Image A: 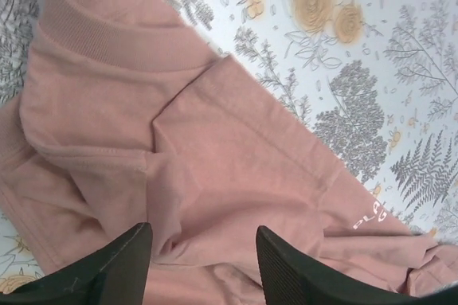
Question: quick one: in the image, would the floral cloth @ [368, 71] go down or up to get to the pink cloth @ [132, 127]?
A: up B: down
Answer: B: down

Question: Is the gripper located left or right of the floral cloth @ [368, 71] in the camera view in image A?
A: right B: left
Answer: B: left

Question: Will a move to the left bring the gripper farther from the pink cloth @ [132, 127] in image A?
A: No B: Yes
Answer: A: No

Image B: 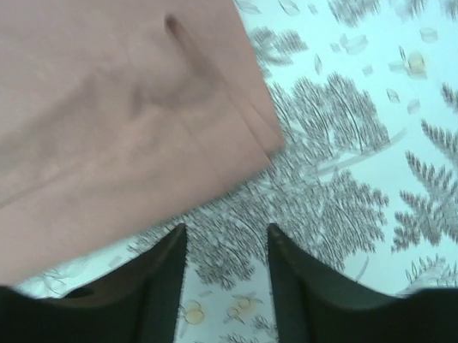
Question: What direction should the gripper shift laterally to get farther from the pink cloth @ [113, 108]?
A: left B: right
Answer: B: right

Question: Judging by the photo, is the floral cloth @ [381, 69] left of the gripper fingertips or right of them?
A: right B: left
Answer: A: right

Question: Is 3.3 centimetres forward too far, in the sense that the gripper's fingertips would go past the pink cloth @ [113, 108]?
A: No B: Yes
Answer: A: No

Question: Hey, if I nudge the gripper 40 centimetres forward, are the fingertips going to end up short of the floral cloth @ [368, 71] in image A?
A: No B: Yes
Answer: A: No

